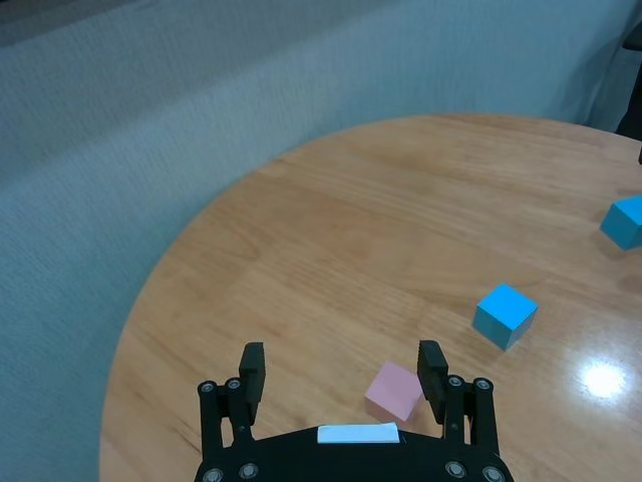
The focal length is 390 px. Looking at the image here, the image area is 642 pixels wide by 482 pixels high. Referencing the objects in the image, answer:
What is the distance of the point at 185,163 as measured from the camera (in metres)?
0.435

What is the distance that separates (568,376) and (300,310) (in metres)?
0.205

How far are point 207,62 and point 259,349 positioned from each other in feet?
1.103

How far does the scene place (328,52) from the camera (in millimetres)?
486

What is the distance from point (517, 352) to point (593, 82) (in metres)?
1.191

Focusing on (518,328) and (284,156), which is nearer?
(518,328)

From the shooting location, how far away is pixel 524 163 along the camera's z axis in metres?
0.427

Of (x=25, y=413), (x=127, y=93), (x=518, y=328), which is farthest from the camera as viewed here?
(x=25, y=413)

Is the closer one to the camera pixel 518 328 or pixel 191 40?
pixel 518 328

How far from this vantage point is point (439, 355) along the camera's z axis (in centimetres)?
16.0

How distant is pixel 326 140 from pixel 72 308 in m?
0.363

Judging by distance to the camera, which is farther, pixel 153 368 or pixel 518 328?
pixel 153 368

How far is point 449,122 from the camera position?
1.649 ft

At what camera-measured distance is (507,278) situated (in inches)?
13.08

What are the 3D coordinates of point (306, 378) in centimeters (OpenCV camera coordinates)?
(-0.8, 10.2, 30.1)

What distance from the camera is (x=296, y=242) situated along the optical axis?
402mm

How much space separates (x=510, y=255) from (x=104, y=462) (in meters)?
0.362

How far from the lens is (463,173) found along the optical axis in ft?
1.417

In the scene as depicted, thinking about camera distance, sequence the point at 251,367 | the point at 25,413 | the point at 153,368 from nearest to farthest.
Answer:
the point at 251,367 < the point at 153,368 < the point at 25,413

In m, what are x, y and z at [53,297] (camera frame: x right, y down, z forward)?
(-0.278, 0.056, 0.413)

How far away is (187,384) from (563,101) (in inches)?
46.10

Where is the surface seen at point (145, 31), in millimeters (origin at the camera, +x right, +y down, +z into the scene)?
(-152, -190, 348)

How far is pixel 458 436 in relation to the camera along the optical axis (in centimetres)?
12.1
